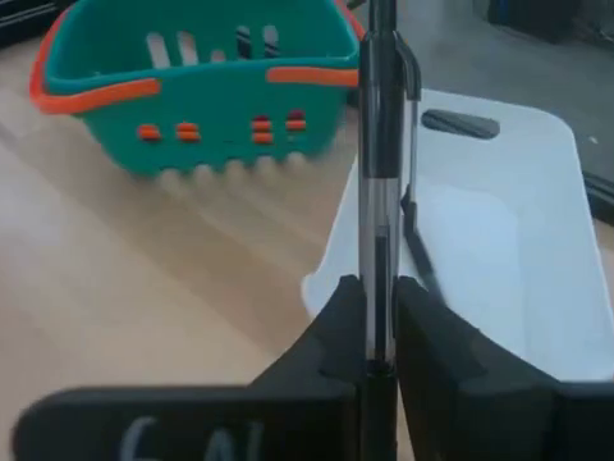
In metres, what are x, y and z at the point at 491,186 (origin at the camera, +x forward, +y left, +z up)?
(0.316, -0.147, 0.035)

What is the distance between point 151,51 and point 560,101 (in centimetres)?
165.2

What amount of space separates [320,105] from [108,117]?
14.6 centimetres

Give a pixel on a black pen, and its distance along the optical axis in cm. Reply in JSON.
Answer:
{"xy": [380, 153], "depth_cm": 8.5}

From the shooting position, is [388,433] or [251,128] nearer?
[388,433]

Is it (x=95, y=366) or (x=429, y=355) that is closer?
(x=429, y=355)

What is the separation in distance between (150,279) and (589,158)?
1.491 metres

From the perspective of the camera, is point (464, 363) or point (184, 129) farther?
point (184, 129)

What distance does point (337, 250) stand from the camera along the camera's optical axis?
9.29 inches

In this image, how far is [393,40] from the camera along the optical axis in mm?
81

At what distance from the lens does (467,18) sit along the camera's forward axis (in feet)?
6.746

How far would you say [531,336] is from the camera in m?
0.236

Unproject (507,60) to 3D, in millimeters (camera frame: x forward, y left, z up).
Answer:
(1759, -892, 756)

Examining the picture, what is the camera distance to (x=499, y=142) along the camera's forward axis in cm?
29.4

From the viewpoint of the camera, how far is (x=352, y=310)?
0.263 ft

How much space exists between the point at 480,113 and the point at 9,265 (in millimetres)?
346

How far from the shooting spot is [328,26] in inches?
13.90

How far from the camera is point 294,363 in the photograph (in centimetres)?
6.1
